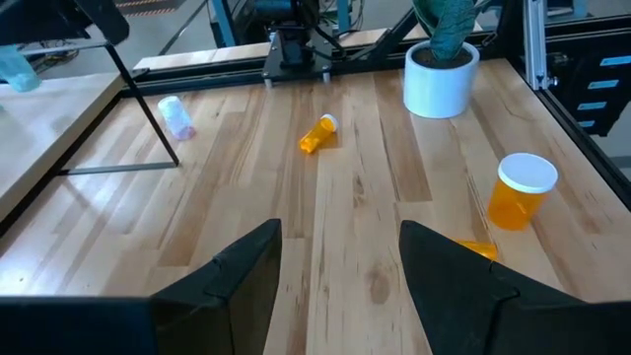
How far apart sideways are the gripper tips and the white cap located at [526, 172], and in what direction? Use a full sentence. Lining my fingers up with the white cap located at [526, 172] takes a sideways move of 17.9 centimetres right.
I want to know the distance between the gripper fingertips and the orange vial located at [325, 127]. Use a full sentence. The orange vial located at [325, 127] sits 35.8 centimetres from the gripper's fingertips.
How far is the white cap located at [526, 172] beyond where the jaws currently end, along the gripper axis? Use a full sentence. The white cap located at [526, 172] lies ahead of the gripper tips, along the gripper axis, by 17.6 centimetres.
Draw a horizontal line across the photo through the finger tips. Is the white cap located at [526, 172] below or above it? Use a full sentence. The white cap located at [526, 172] appears above the finger tips in the photo.
